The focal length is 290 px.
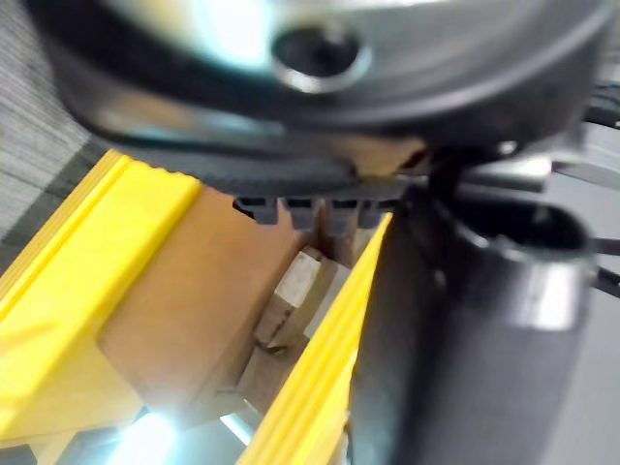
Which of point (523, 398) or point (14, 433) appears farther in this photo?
point (14, 433)

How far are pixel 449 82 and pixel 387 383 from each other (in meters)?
0.058

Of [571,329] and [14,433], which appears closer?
[571,329]

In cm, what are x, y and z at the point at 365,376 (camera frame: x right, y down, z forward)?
(1.1, 3.3, 7.5)

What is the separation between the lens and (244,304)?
517mm

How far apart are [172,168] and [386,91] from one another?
0.048 m

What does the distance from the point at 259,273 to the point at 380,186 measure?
47.6 cm

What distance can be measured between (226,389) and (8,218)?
0.577m

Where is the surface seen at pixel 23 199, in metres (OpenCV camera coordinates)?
(-0.627, -0.109, 0.594)

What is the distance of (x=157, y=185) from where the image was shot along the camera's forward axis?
22.85 inches

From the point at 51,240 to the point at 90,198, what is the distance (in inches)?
3.69

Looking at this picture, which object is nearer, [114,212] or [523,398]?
[523,398]

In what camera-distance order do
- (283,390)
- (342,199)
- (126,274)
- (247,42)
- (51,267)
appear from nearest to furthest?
(247,42)
(342,199)
(283,390)
(51,267)
(126,274)

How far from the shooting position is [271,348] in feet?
1.736

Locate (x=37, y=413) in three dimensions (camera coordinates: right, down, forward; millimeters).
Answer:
(-601, 340, 593)

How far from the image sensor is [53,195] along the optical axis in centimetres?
63.5

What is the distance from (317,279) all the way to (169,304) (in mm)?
305

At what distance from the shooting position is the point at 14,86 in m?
0.505

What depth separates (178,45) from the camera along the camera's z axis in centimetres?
4.2

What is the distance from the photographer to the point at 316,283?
534 mm

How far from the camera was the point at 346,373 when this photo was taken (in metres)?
0.266

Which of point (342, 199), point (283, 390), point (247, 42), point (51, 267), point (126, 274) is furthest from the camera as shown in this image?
point (126, 274)

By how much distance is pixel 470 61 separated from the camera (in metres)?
0.041
